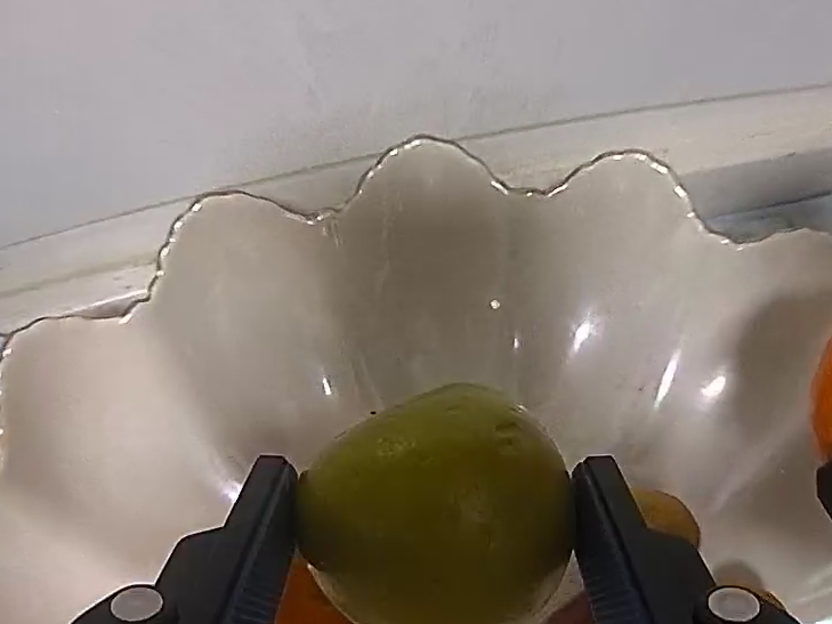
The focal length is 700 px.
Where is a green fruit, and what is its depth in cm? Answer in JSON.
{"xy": [431, 518], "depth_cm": 9.8}
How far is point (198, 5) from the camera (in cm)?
15.5
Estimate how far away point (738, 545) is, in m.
0.180
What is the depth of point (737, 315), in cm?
19.1
